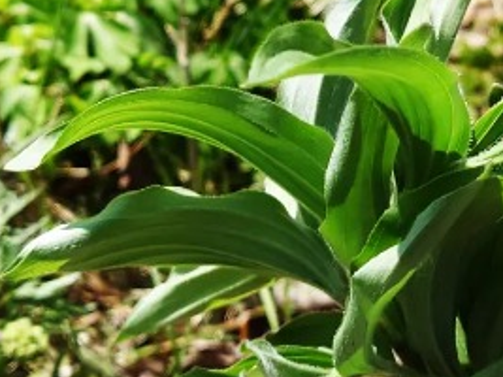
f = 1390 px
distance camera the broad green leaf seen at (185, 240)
40.1 cm
